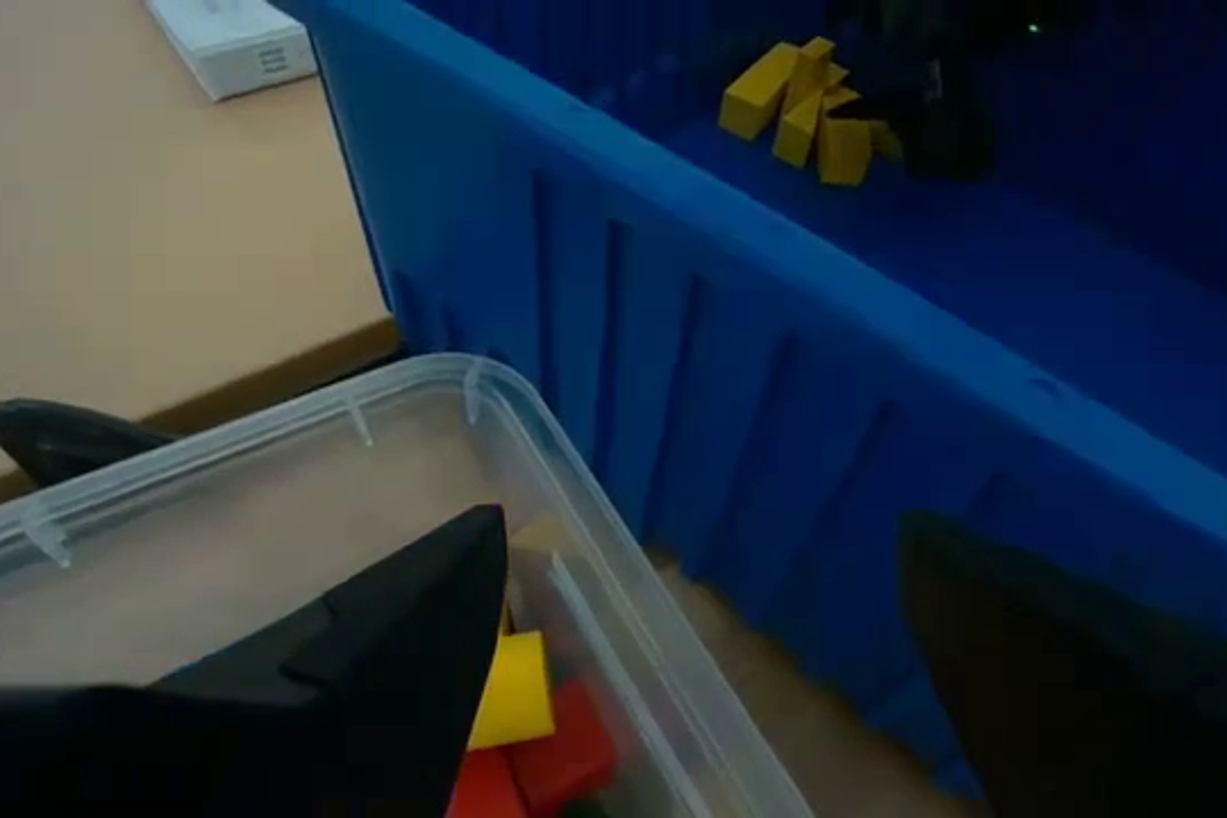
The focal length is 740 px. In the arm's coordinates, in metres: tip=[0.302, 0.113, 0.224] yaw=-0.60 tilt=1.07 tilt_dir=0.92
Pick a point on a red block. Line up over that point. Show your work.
Red block: at (571, 755)
Spot straight below the gripper: (645, 765)
Gap right in the image ≈ -0.020 m
Gap up in the image ≈ 0.013 m
Image right, in the arm's axes = (cos(yaw), sin(yaw)) = (cos(-0.60), sin(-0.60)) = (0.825, -0.565)
Image up, in the arm's axes = (-sin(yaw), cos(yaw)) = (0.565, 0.825)
Move = gap right × image right + gap up × image up = -0.020 × (0.825, -0.565) + 0.013 × (0.565, 0.825) = (-0.009, 0.022) m
Goal = tip + move = (0.302, 0.113) + (-0.009, 0.022) = (0.293, 0.135) m
Distance to move = √((-0.009)² + 0.022²) = 0.024 m
Lined up before moving (within 0.02 m)? 0.024 ≥ 0.02, so no
